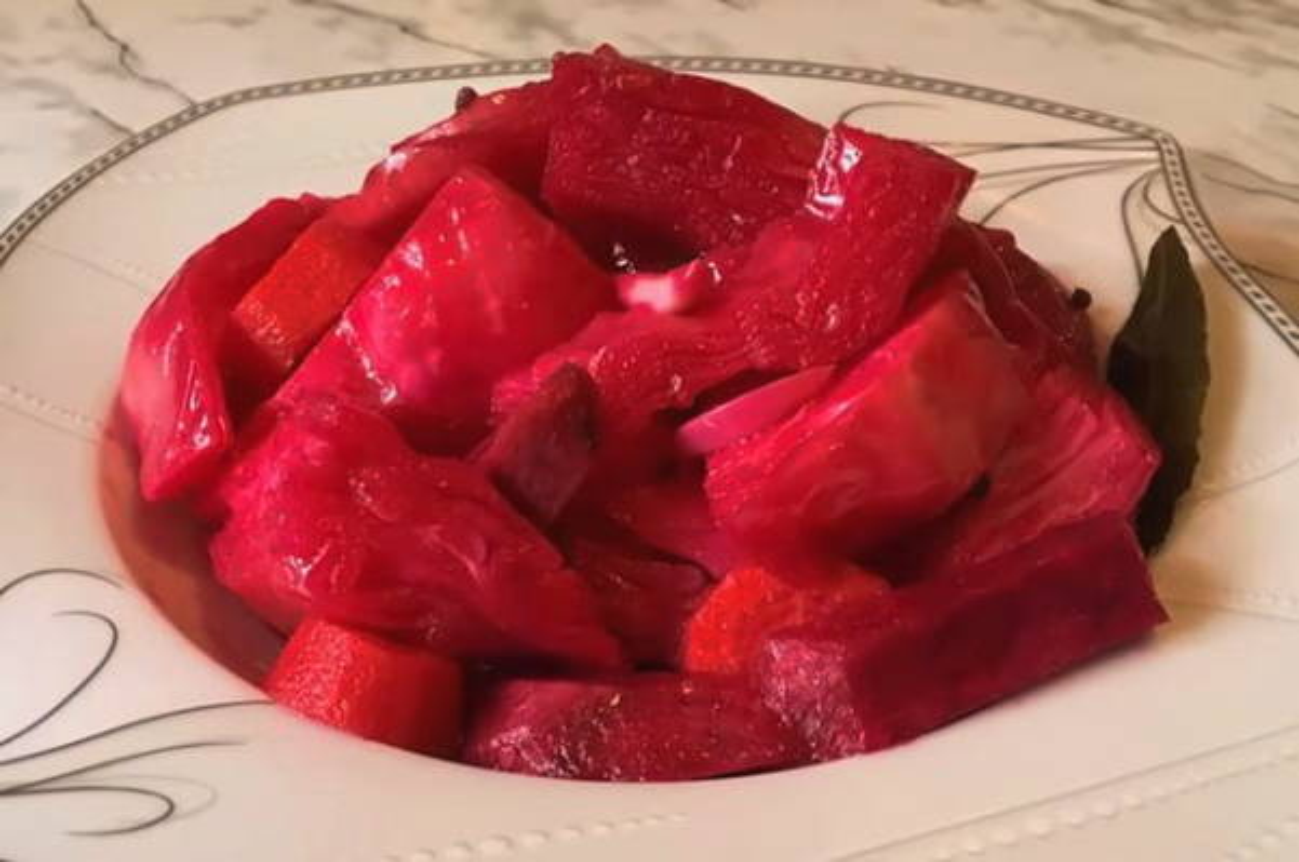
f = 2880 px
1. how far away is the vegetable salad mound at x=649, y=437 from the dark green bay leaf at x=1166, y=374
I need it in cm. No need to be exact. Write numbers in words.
eight centimetres
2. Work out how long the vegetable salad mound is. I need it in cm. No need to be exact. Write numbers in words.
fourteen centimetres
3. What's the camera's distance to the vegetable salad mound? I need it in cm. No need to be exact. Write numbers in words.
thirty-nine centimetres
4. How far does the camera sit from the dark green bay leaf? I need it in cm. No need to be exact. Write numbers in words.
forty-two centimetres
